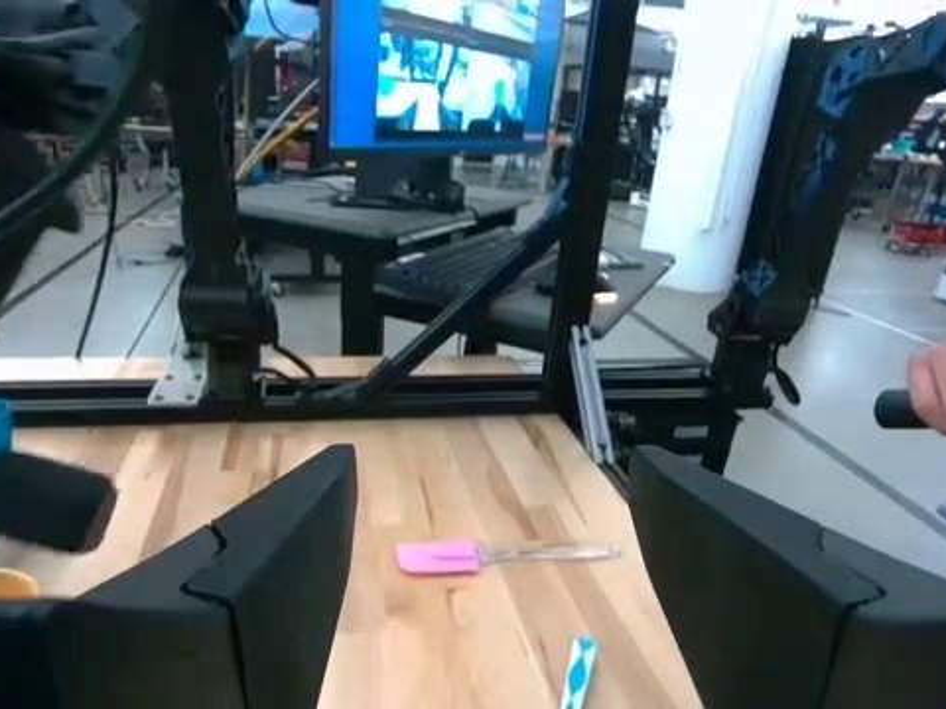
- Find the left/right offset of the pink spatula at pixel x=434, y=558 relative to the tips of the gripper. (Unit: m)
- 0.013 meters to the left
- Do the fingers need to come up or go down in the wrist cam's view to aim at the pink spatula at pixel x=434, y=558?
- Down
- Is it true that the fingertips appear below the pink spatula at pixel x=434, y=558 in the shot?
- No
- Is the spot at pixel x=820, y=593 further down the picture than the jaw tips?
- Yes
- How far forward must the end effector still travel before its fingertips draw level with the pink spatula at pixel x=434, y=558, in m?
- 0.306 meters
